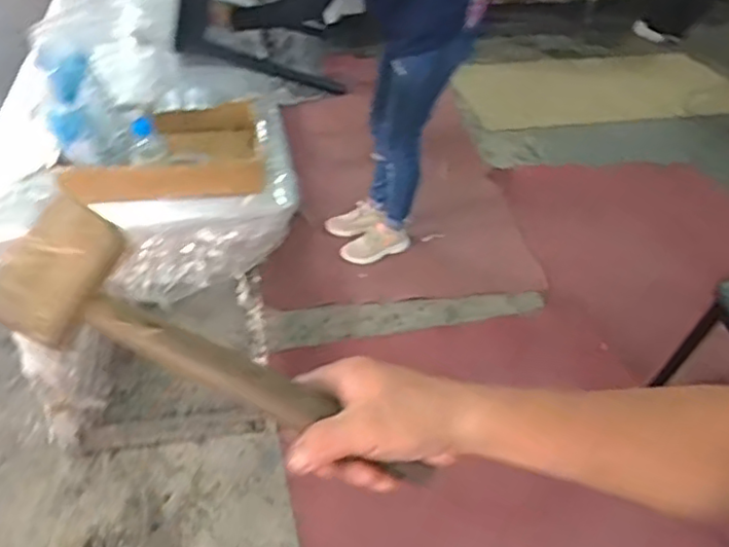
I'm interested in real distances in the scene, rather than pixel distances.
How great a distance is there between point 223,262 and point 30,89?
540 millimetres

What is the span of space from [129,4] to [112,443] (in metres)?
1.504

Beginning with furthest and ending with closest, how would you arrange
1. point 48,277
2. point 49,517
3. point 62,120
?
point 49,517
point 62,120
point 48,277

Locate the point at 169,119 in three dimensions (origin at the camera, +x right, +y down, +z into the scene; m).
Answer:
(-0.396, -0.312, 1.336)

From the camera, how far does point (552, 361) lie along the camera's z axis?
2008 millimetres

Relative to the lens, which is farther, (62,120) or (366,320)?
(366,320)

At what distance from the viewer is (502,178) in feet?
8.691

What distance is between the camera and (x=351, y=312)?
6.743 feet

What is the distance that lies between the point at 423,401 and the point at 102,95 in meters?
0.972

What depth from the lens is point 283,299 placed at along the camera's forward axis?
83.83 inches

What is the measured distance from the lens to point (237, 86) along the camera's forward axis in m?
1.718

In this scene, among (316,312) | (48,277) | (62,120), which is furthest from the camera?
(316,312)

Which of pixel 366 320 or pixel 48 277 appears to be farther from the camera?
pixel 366 320

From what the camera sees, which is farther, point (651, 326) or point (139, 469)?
point (651, 326)

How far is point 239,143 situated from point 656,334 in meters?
1.461

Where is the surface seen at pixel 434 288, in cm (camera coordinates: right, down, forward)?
(23.5, 5.0, 221.3)

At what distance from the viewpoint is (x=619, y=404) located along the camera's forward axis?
0.418 metres

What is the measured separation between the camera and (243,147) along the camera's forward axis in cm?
137.0

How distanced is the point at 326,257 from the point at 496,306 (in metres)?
0.566

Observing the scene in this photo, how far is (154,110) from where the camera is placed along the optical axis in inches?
52.51

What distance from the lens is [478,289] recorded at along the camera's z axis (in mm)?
2225

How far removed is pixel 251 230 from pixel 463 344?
962 mm

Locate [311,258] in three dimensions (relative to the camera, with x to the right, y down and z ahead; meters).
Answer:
(-0.174, -0.048, 2.138)
